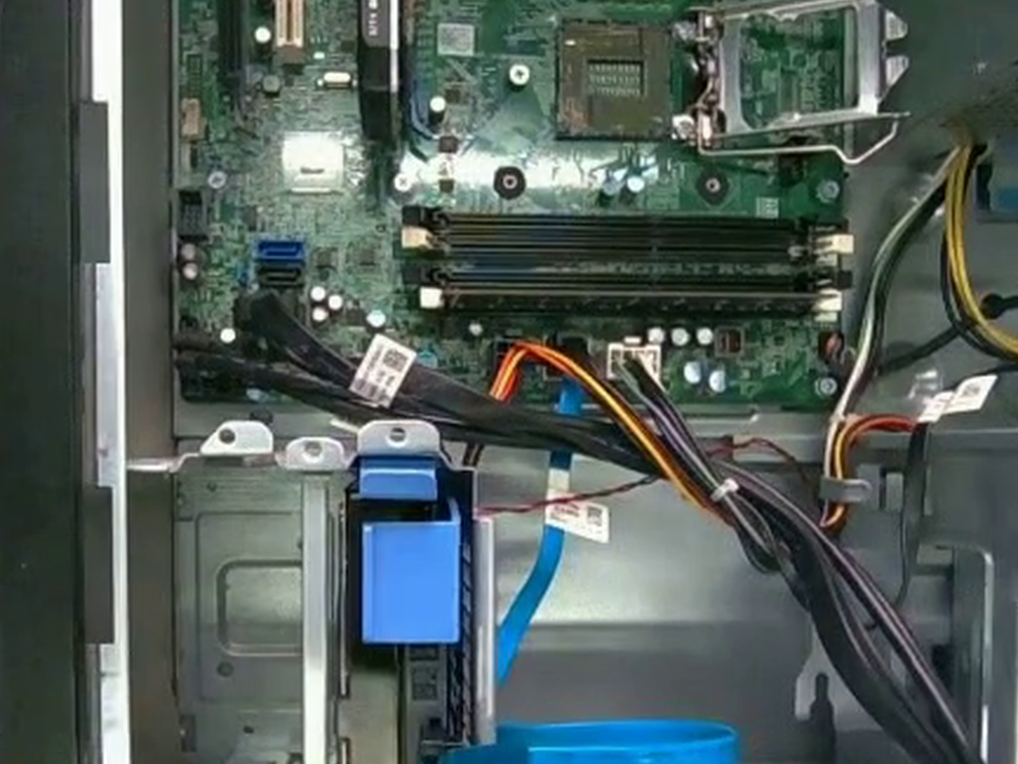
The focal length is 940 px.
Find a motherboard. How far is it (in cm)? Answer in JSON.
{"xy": [436, 123], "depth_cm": 33.6}
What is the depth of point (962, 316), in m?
0.319
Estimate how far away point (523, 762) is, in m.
0.202
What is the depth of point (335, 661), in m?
0.206
